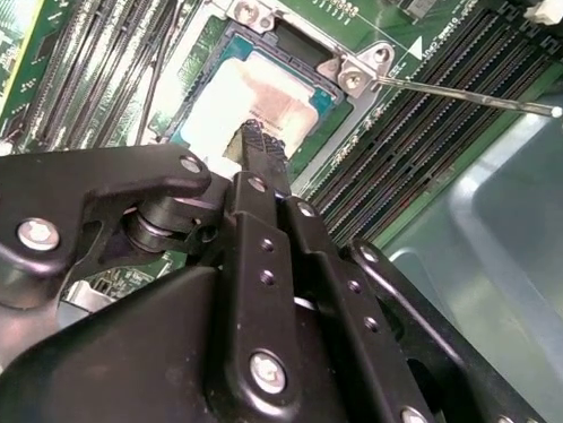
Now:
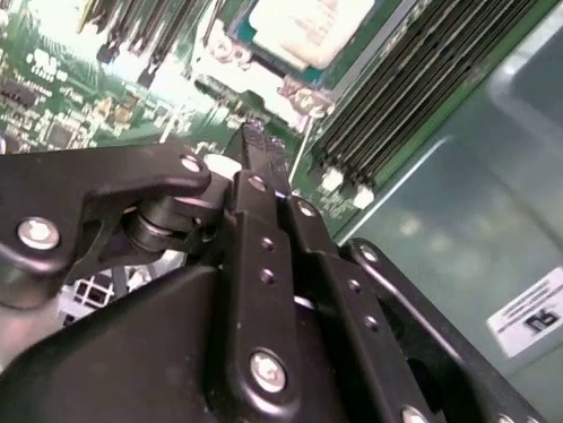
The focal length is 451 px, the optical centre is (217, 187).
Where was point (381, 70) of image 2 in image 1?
[333, 180]
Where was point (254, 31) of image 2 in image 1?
[188, 143]
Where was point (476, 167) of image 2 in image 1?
[433, 297]
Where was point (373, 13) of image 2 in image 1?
[319, 125]
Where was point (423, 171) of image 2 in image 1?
hidden
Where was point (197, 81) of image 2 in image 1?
hidden
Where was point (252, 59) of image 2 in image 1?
hidden
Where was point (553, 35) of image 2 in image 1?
[518, 149]
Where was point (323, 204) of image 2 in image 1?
hidden
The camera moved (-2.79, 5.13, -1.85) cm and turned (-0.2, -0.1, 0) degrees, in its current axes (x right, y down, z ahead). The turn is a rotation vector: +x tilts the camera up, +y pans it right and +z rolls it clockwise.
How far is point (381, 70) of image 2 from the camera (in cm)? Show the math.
Same point in image 1: (333, 180)
Lens distortion: small
Without the rotation = (333, 180) rotated by (0.2, 0.1, 0) degrees = (334, 178)
Shift in y = 178 - 70 = 108 px
Pixels from centre = 178 - 187 = -9 px
Depth = (focal length · move down - pixels from centre · move ahead) / shift = (451 · 5.13 - (-9) · (-1.85)) / 108 = (2313.63 - 16.65) / 108 = 2296.98 / 108 = 21.3 cm
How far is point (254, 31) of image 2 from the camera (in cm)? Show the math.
Same point in image 1: (188, 143)
Lens distortion: small
Without the rotation = (188, 143) rotated by (0.2, 0.1, 0) degrees = (189, 141)
Shift in y = 141 - 31 = 110 px
Pixels from centre = 141 - 187 = -46 px
Depth = (focal length · move down - pixels from centre · move ahead) / shift = (451 · 5.13 - (-46) · (-1.85)) / 110 = (2313.63 - 85.1) / 110 = 2228.53 / 110 = 20.3 cm
